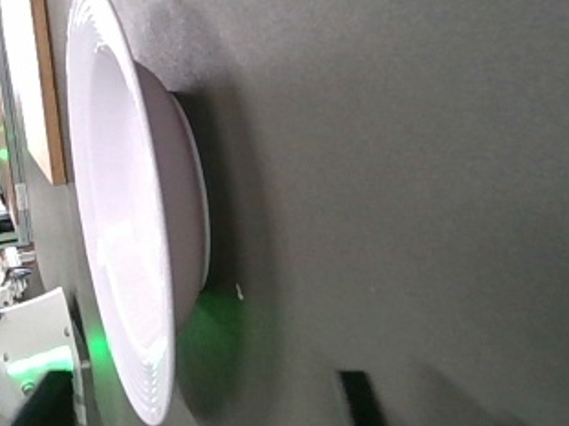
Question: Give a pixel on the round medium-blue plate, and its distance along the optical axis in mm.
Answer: I can't spot any round medium-blue plate.

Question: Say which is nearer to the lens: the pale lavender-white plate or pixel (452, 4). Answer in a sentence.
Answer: In the comparison between the pale lavender-white plate and pixel (452, 4), the closer to the camera is pixel (452, 4).

